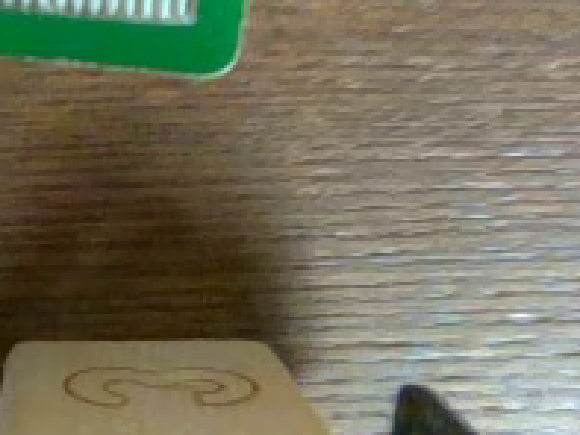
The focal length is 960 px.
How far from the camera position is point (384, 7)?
108 mm

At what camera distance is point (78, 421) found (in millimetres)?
85

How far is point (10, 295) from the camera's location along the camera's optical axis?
0.342ft

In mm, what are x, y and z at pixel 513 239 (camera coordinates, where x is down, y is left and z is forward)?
(2, -25, 117)

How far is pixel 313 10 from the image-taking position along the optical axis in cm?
10.7

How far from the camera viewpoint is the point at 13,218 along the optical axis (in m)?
0.103

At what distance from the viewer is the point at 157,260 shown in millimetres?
108

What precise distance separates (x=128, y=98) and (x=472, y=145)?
0.130 ft

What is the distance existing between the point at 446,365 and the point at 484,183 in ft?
0.071

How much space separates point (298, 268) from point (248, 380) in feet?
0.058

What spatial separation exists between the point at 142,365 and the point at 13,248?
0.064 ft

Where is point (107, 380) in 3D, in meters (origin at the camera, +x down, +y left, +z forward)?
(0.016, 0.018, 0.095)

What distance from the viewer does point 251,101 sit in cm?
10.7

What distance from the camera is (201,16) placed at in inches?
2.90

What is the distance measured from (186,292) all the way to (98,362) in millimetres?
14

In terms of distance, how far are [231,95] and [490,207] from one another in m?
0.033

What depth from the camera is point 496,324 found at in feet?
0.389

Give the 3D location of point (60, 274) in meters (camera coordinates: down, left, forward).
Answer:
(0.006, 0.026, 0.105)
